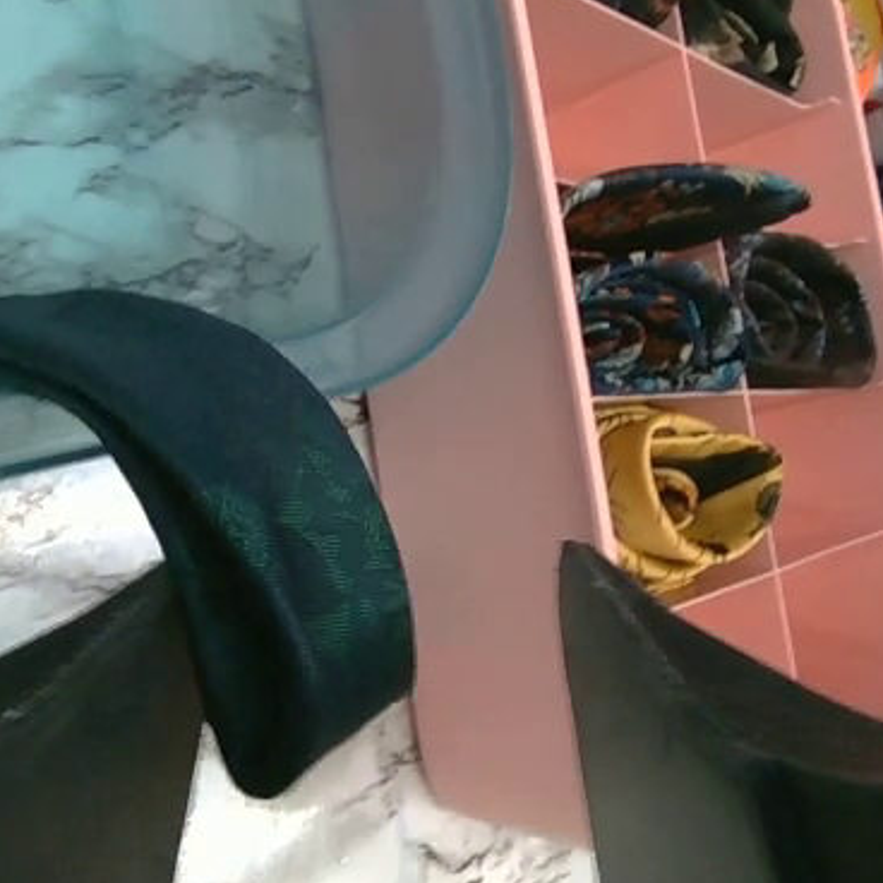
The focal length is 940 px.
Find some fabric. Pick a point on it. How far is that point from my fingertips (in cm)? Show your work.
Where the fingertips would meet: pixel (383, 564), depth ≈ 14.9 cm
Fabric: pixel (692, 488), depth ≈ 27.6 cm
Forward = object depth − fingertip depth = 27.6 − 14.9 = 12.7 cm
Right of the fingertips ≈ 8.5 cm
Down from the fingertips ≈ -0.6 cm
Distance = √(forward² + right² + down²) = √(12.7² + 8.5² + (-0.6)²) = 15.3 cm
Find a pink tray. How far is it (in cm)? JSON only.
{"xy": [841, 603], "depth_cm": 39.6}
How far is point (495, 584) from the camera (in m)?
0.238
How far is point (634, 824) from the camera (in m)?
0.093
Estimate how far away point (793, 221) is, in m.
0.398
